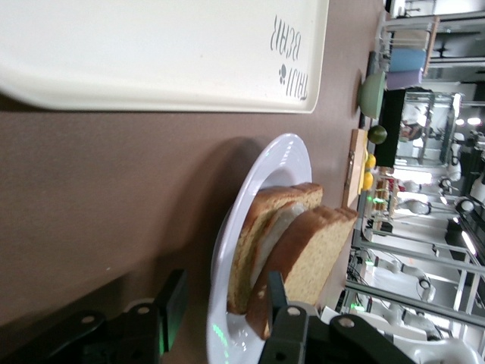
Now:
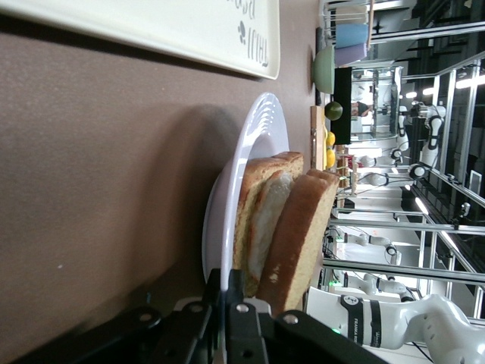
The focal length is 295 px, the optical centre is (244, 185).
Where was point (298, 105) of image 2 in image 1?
[337, 129]
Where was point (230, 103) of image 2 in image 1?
[262, 138]
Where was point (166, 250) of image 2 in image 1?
[186, 262]
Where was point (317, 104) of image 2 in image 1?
[360, 127]
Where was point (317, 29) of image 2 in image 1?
[371, 53]
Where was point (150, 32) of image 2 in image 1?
[197, 92]
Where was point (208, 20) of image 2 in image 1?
[250, 71]
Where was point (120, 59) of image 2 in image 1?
[171, 116]
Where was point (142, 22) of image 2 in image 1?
[192, 85]
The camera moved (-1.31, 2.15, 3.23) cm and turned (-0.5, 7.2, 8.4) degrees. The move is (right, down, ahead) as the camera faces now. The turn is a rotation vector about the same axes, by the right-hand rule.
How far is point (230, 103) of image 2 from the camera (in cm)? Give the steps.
Match in image 1: (262, 138)
Lens distortion: small
Without the rotation = (262, 138) rotated by (0.5, -7.2, -8.4) degrees = (218, 136)
Disparity in y = 136 - 103 = 33 px
Pixels from centre = 136 - 185 = -49 px
Depth = (focal length * move down - pixels from centre * move ahead) / disparity = (295 * 2.15 - (-49) * 3.23) / 33 = (634.25 - (-158.27)) / 33 = 792.52 / 33 = 24.0 cm
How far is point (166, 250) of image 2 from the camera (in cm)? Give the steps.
Match in image 1: (186, 262)
Lens distortion: small
Without the rotation = (186, 262) rotated by (0.5, -7.2, -8.4) degrees = (159, 272)
Disparity in y = 272 - 250 = 22 px
Pixels from centre = 272 - 185 = 87 px
Depth = (focal length * move down - pixels from centre * move ahead) / disparity = (295 * 2.15 - 87 * 3.23) / 22 = (634.25 - 281.01) / 22 = 353.24 / 22 = 16.1 cm
